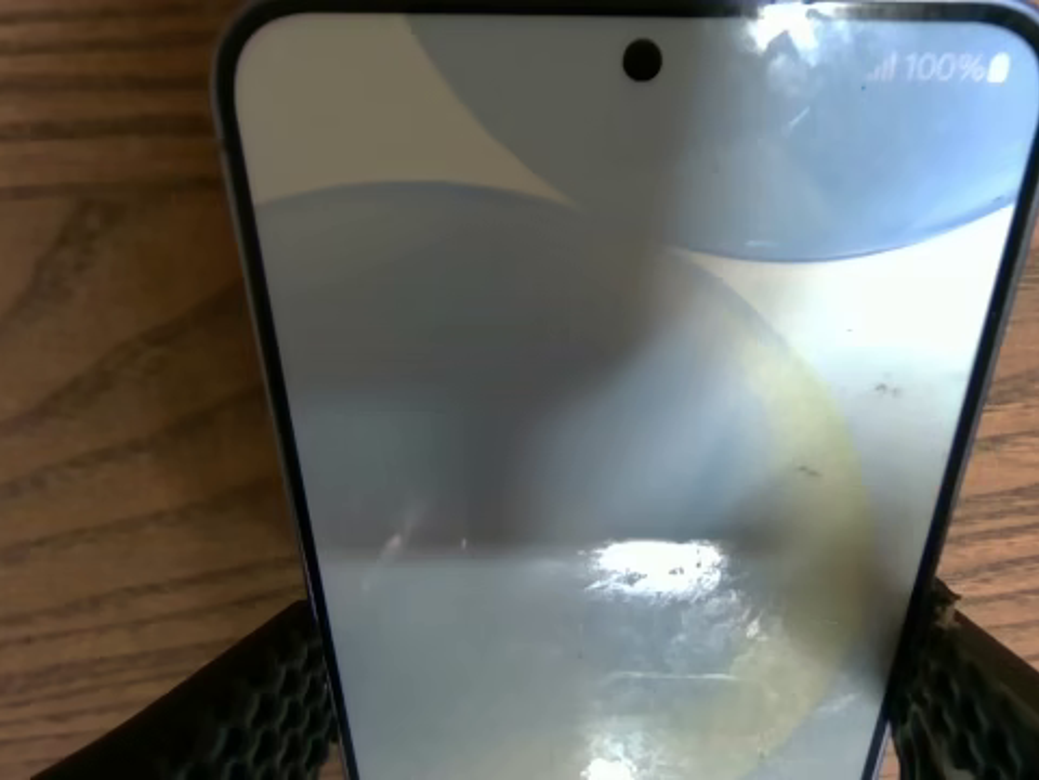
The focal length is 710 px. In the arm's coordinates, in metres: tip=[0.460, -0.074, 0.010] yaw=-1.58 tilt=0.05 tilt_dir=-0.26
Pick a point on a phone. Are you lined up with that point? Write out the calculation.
Phone: pixel (635, 226)
Spot straight below the gripper: (578, 640)
Error right in the picture ≈ 0.004 m
Error up in the picture ≈ 0.057 m
Picture right, in the arm's axes = (cos(yaw), sin(yaw)) = (cos(-1.58), sin(-1.58)) = (-0.009, -1.000)
Picture up, in the arm's axes = (-sin(yaw), cos(yaw)) = (1.000, -0.009)
Move = error right × picture right + error up × picture up = 0.004 × (-0.009, -1.000) + 0.057 × (1.000, -0.009) = (0.057, -0.005) m
Goal = tip + move = (0.460, -0.074) + (0.057, -0.005) = (0.517, -0.079) m
Distance to move = √(0.057² + (-0.005)²) = 0.057 m
Lined up (within 0.02 m)? 0.057 ≥ 0.02, so no
